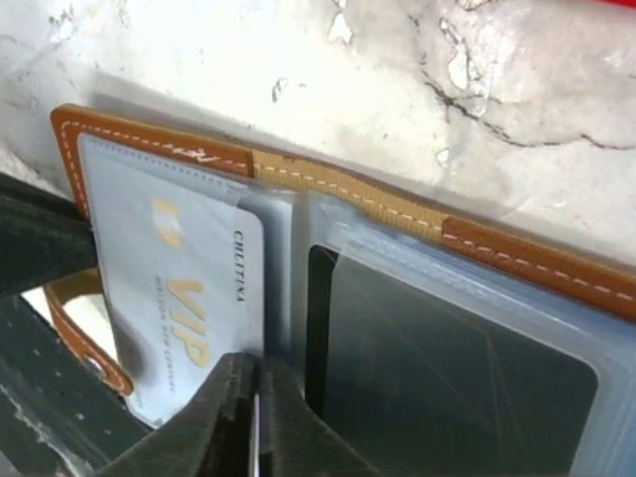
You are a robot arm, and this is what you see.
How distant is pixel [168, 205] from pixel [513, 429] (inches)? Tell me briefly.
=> The real-world distance between pixel [513, 429] and pixel [168, 205] is approximately 3.3 inches.
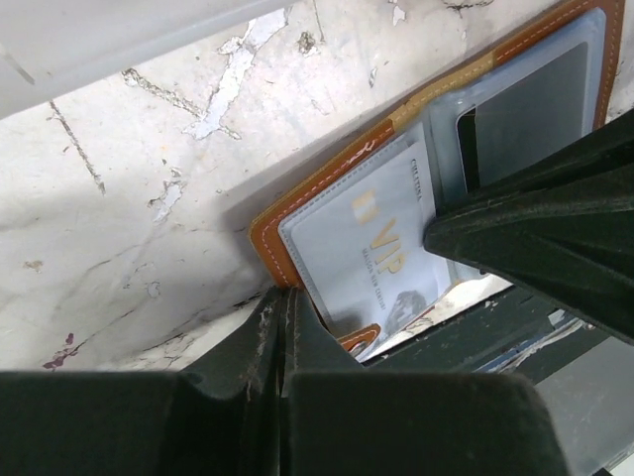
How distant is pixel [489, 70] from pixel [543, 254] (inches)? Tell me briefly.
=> The real-world distance between pixel [543, 254] and pixel [489, 70] is approximately 2.5 inches.
